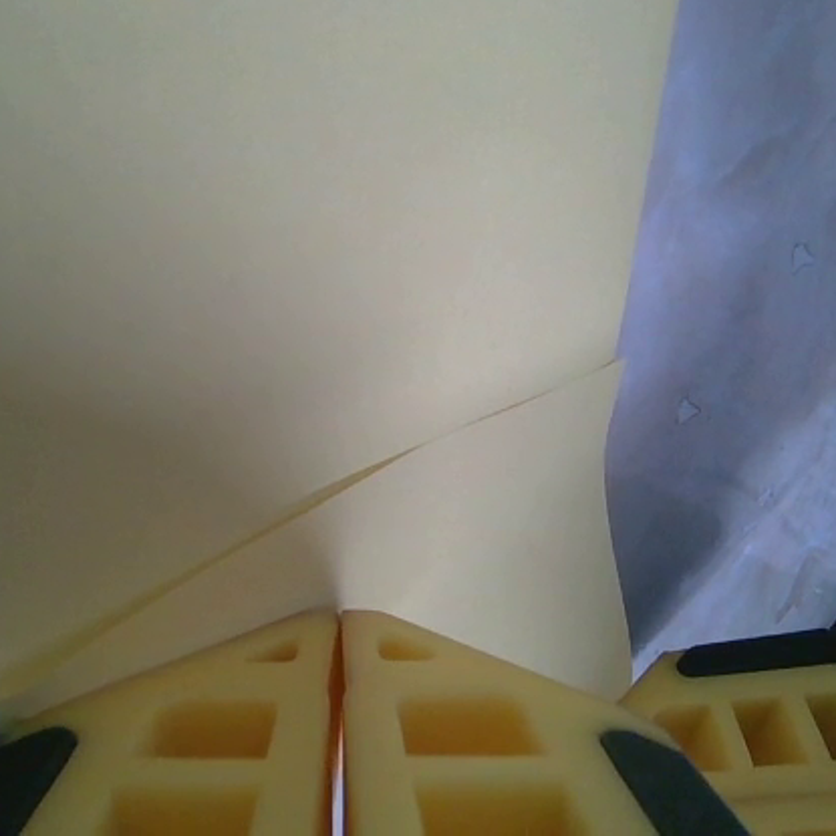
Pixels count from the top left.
Which way and how far, horizontally and vertically, to line the fingers up with the pale sheet near 164,196, in mm? Left by 14 mm; up by 56 mm.
